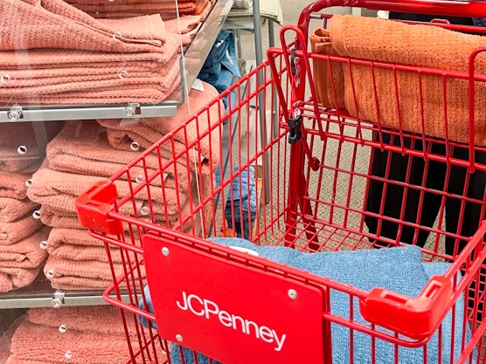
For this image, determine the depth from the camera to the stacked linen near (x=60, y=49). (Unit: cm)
Roughly 127 cm from the viewpoint.

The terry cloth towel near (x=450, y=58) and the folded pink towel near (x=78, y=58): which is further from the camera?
I think the folded pink towel.

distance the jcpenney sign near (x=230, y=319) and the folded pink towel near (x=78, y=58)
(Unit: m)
About 0.61 m, straight-line.

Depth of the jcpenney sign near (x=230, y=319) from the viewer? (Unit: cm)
The depth is 83 cm.

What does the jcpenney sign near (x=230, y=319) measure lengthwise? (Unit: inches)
Roughly 5 in at its longest.

